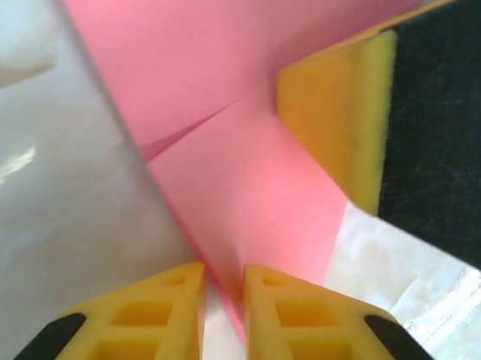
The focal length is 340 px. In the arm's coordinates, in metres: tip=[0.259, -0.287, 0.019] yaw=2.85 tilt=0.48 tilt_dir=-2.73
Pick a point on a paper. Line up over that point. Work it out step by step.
Paper: at (238, 32)
Where the gripper would land: (219, 272)
Gap right in the picture ~ 0.004 m
Gap up in the picture ~ 0.067 m
Picture right, in the arm's axes = (cos(yaw), sin(yaw)) = (cos(2.85), sin(2.85)) = (-0.958, 0.287)
Picture up, in the arm's axes = (-sin(yaw), cos(yaw)) = (-0.287, -0.958)
Move = gap right * picture right + gap up * picture up = 0.004 * (-0.958, 0.287) + 0.067 * (-0.287, -0.958) = (-0.023, -0.063) m
New position = tip + move = (0.259, -0.287) + (-0.023, -0.063) = (0.236, -0.350) m
Distance to move = sqrt((-0.023)**2 + (-0.063)**2) = 0.067 m
Lined up already (within 0.02 m)? 0.067 >= 0.02, so no
